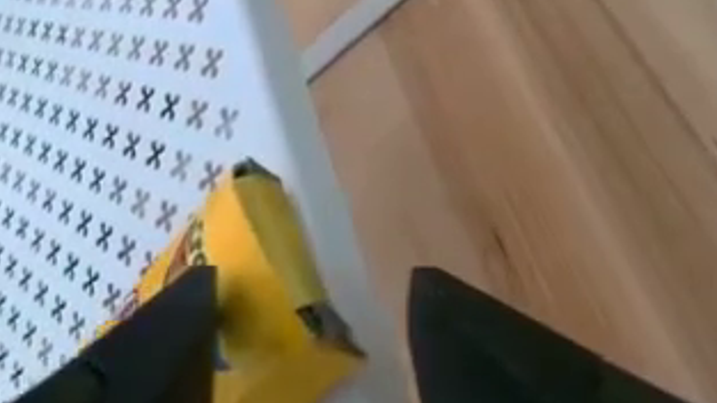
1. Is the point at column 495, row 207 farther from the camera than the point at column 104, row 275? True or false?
true
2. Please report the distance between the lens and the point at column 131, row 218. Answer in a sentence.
The distance between the lens and the point at column 131, row 218 is 16.4 centimeters.
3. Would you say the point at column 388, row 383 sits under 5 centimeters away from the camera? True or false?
false
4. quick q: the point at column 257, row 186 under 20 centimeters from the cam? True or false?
true
